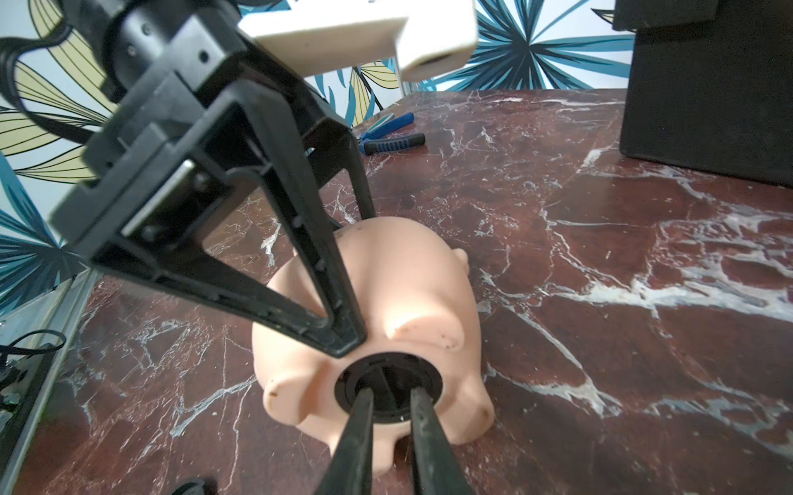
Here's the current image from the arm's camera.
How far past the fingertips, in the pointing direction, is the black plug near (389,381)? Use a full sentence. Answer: The approach depth from the fingertips to the black plug near (389,381) is about 15mm.
